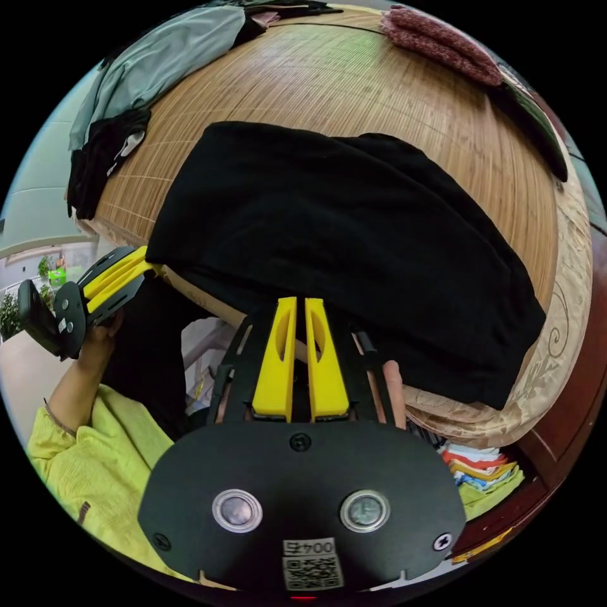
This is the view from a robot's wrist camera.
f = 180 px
The photo places pixel 341,262 at a depth of 0.156 metres.
A straight line from pixel 341,262 to pixel 360,399 would be 0.122 metres long.
Looking through the camera, pixel 360,399 is about 0.062 metres away.
When pixel 212,231 and pixel 304,156 are compared by camera distance, the farther is pixel 212,231.
The depth of pixel 233,243 is 0.165 metres.
The photo places pixel 184,232 at a depth of 0.165 metres.
Along the camera's viewing axis, pixel 403,309 is 0.153 metres out.
